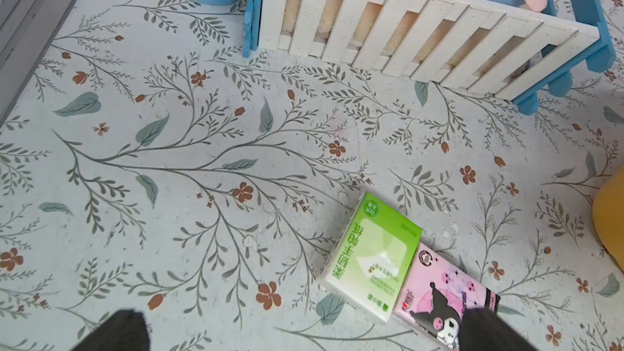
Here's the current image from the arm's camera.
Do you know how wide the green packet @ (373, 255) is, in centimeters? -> About 5.4 cm
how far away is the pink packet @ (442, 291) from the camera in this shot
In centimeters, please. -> About 25.6 cm
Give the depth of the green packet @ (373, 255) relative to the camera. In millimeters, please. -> About 257 mm
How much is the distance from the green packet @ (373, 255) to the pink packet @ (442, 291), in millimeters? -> About 56 mm
